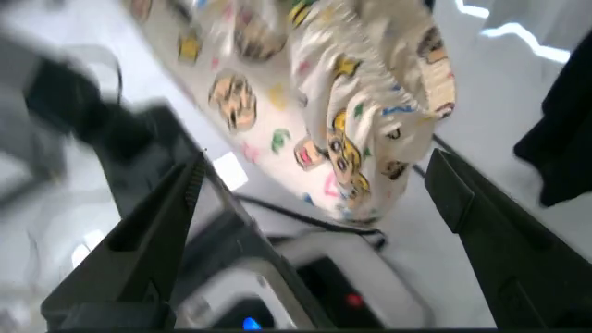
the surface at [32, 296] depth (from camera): 1.213 meters
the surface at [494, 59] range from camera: 1.244 meters
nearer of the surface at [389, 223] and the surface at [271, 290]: the surface at [271, 290]
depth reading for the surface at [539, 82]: 1.141 meters
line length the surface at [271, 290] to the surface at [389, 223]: 0.799 meters
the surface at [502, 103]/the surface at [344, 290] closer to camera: the surface at [344, 290]
